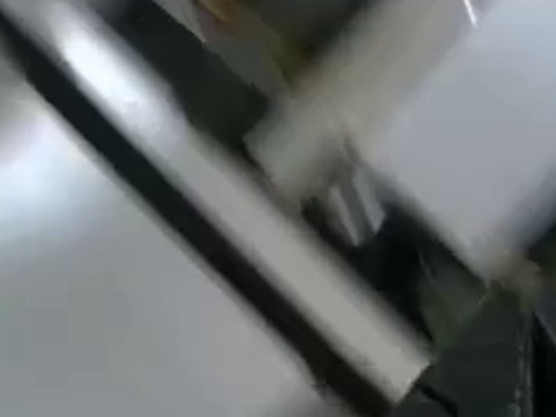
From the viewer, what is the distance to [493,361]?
0.076 metres

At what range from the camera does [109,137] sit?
826 mm

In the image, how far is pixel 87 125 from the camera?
82.9 centimetres

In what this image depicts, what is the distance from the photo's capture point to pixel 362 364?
0.806 m

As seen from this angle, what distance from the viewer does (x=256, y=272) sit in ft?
2.670

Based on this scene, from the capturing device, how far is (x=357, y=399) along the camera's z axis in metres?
0.815
